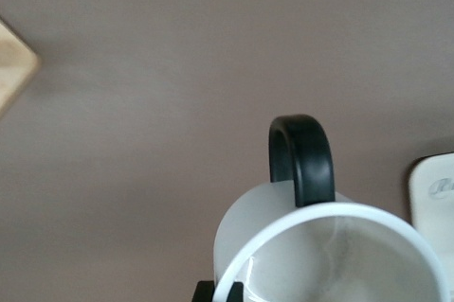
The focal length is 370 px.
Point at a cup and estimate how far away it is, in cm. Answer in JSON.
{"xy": [326, 264], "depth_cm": 21.2}
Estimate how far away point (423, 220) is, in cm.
50.3
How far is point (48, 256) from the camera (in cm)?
54.5
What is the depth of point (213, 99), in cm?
48.9
